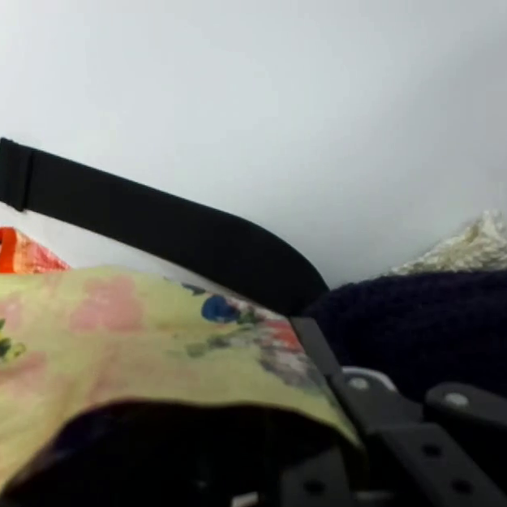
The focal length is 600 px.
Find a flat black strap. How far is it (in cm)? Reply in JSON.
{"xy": [158, 212], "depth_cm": 33.2}
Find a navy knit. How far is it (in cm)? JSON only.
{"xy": [435, 340], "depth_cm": 23.3}
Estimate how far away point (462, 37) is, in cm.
25.9
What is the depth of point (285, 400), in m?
0.11
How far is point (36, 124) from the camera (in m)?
0.33
